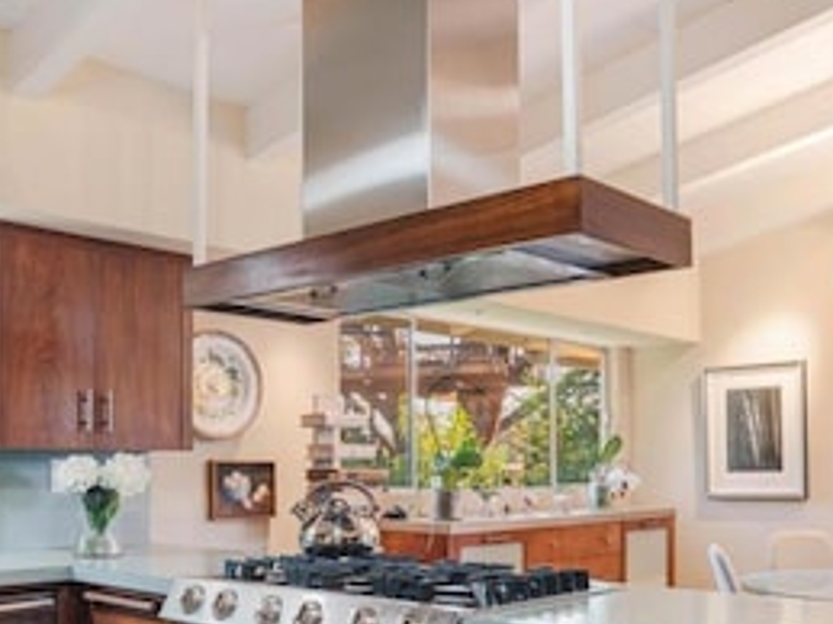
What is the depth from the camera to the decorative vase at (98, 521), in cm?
342.6
